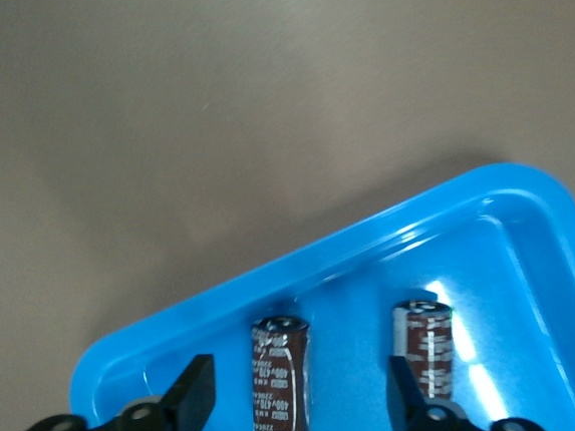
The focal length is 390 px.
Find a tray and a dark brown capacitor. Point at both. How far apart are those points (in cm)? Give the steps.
Tray: at (494, 243), depth: about 20.3 cm
Dark brown capacitor: at (279, 338), depth: about 18.3 cm
Gap across the image: about 11.9 cm
Depth gap = 20.3 - 18.3 = 2.0 cm
Total distance = sqrt(gap across the image^2 + depth gap^2) = sqrt(11.9^2 + 2.0^2) = 12.1 cm
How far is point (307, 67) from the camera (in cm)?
20.3
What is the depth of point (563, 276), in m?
0.180
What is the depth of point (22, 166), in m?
0.215
